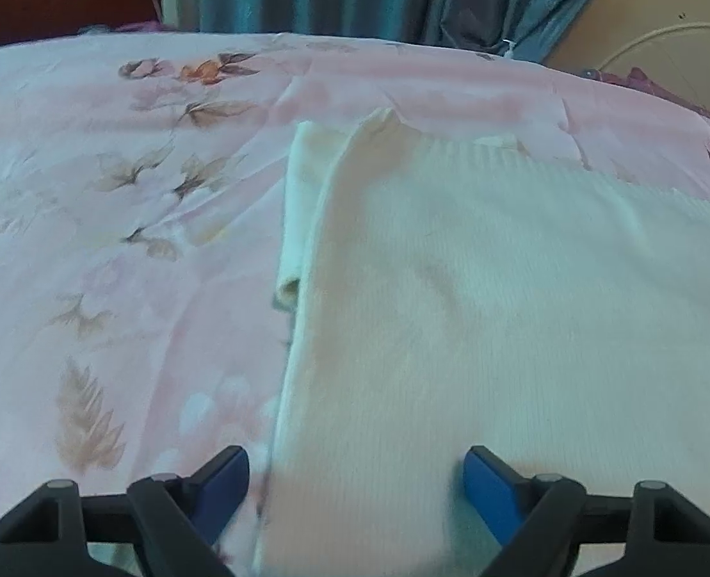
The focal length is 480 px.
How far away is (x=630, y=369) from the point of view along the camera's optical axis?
195mm

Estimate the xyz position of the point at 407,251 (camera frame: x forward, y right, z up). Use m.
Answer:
(0.234, 0.026, 0.018)

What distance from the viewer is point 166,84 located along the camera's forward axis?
35.2 centimetres

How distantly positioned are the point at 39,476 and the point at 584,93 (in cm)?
55.6

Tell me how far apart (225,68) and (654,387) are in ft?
1.307

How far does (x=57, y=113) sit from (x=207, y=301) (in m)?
0.265

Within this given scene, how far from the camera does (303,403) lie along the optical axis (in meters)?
0.170

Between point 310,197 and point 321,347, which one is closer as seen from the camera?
point 321,347

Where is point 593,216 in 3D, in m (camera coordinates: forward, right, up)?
(0.278, 0.152, 0.050)

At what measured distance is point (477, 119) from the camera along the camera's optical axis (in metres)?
0.363

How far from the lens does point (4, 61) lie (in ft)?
1.387

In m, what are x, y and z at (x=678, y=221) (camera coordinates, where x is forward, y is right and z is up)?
(0.290, 0.237, 0.056)

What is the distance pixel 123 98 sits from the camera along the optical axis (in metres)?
0.333

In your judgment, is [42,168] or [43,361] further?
[42,168]

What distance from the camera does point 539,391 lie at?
183mm

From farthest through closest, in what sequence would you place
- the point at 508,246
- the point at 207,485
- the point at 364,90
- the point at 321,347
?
1. the point at 364,90
2. the point at 508,246
3. the point at 321,347
4. the point at 207,485

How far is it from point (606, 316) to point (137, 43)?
1.749ft

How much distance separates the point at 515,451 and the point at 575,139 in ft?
1.014

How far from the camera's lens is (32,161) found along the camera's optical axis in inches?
11.14

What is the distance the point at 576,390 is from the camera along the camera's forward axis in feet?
0.606

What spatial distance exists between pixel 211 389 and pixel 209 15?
1597 millimetres

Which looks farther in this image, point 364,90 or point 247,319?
point 364,90

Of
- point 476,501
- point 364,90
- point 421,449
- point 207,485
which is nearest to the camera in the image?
point 207,485
